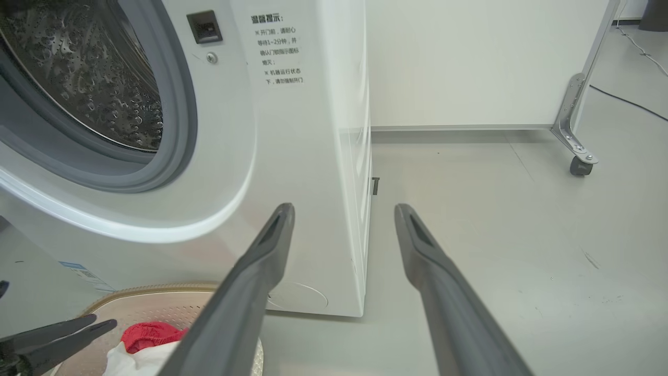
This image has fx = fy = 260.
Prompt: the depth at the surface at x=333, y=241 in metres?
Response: The camera's distance to the surface at x=333, y=241 comes out to 0.294 meters.

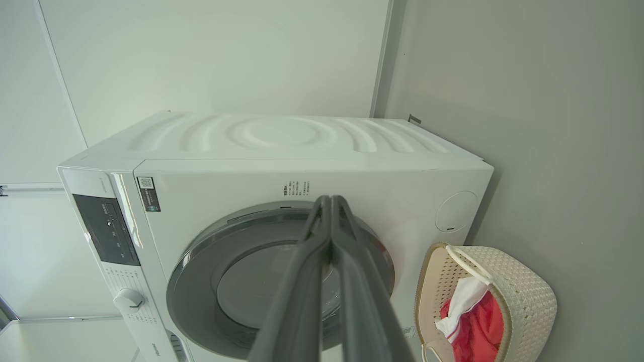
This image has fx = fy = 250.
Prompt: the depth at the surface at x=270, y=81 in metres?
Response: The camera's distance to the surface at x=270, y=81 comes out to 0.740 meters.

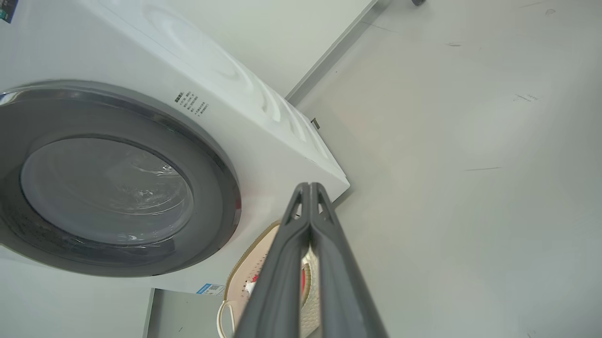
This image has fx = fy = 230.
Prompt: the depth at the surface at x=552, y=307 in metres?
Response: The camera's distance to the surface at x=552, y=307 comes out to 0.273 meters.

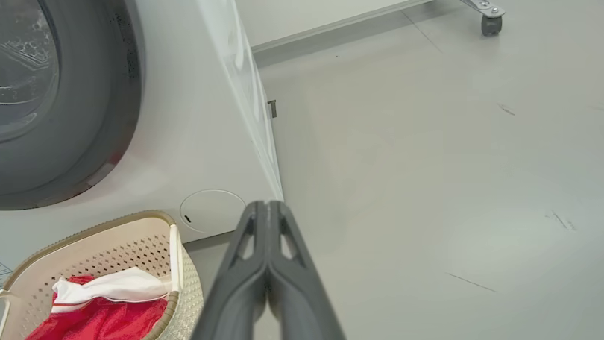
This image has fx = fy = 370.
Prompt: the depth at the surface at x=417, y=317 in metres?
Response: The camera's distance to the surface at x=417, y=317 comes out to 0.459 meters.

